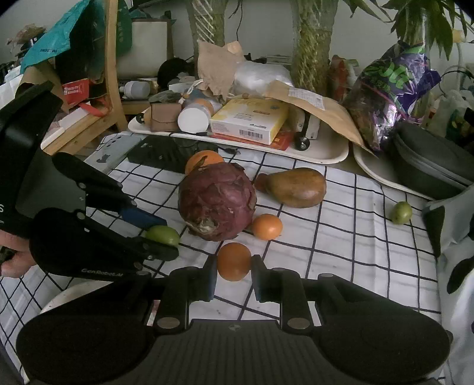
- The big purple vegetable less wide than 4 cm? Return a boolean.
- false
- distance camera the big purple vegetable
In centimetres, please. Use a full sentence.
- From the viewpoint of this photo, the big purple vegetable is 18.8 cm away.
